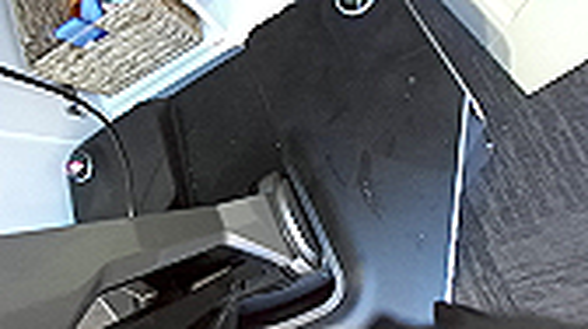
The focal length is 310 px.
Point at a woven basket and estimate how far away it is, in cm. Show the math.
Pixel: (152, 26)
Endpoints: (26, 47), (190, 47)
Size in pixels = 190 - 26 = 164 px
True size ≈ 34.2 cm
Distance = focal length · true size / size in pixels = 310 · 34.2 / 164 = 64.6 cm
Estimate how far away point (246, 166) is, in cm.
48.2
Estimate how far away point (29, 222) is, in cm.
55.1
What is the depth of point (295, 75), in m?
0.45
